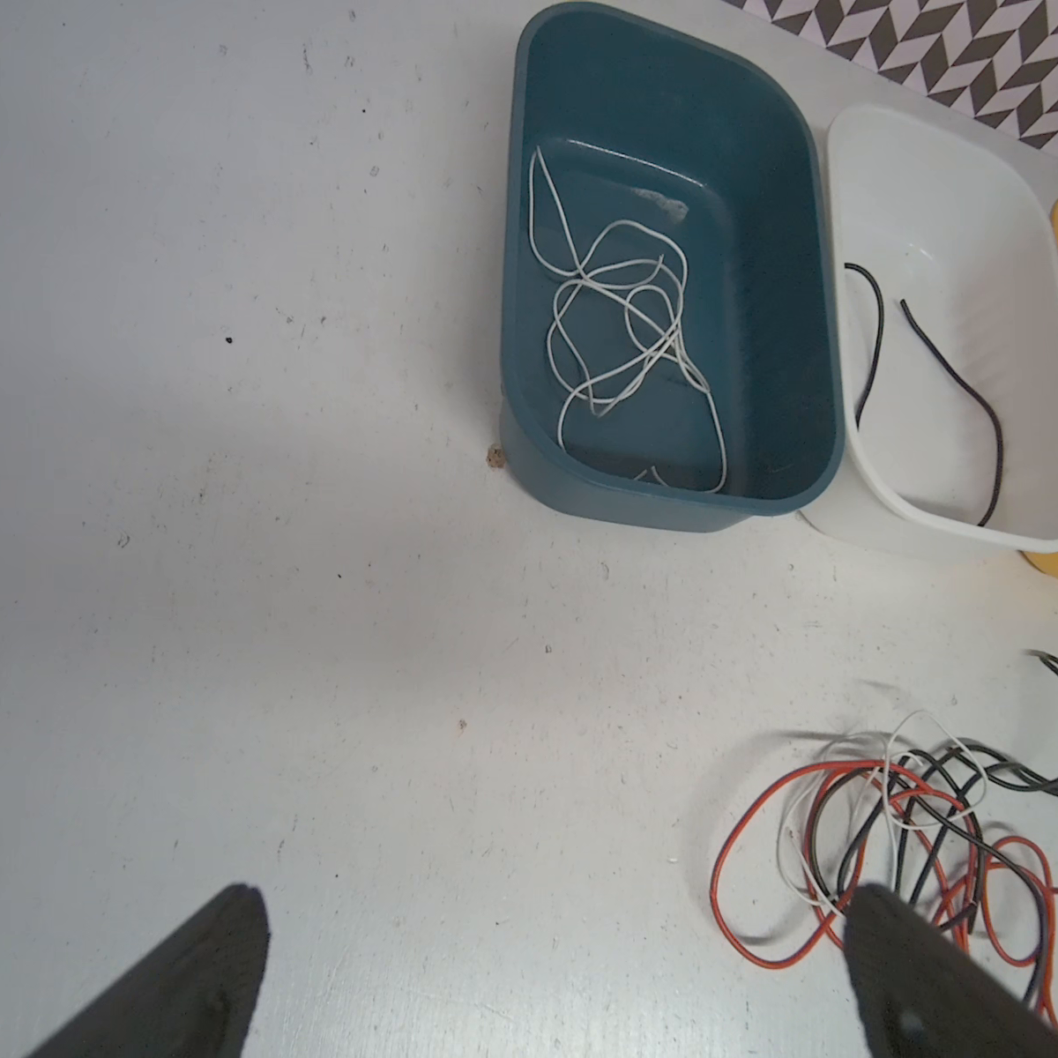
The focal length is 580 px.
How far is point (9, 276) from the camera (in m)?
0.262
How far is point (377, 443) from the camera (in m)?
0.292
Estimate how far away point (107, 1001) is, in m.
0.066
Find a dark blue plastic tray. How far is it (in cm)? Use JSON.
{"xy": [674, 137], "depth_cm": 35.5}
